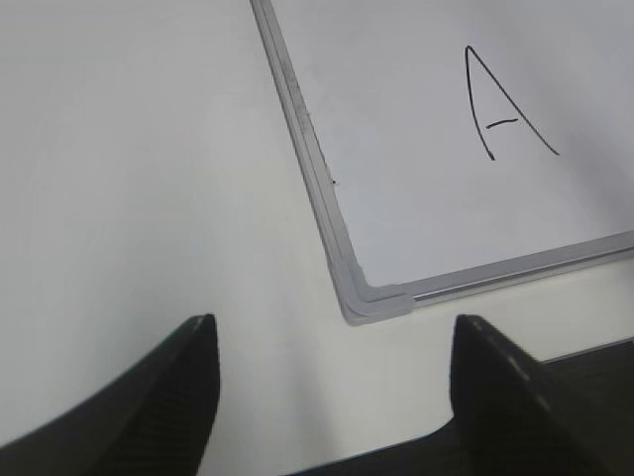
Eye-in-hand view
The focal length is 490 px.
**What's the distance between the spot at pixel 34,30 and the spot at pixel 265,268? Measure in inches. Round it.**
Just about 14 inches.

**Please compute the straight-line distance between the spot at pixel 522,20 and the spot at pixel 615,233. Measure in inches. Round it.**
Around 10 inches, point to point.

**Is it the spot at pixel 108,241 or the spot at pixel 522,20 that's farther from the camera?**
It would be the spot at pixel 522,20.

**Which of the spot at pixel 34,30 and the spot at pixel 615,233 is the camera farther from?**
That would be the spot at pixel 34,30.

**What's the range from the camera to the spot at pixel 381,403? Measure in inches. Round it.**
Depth: 12 inches.

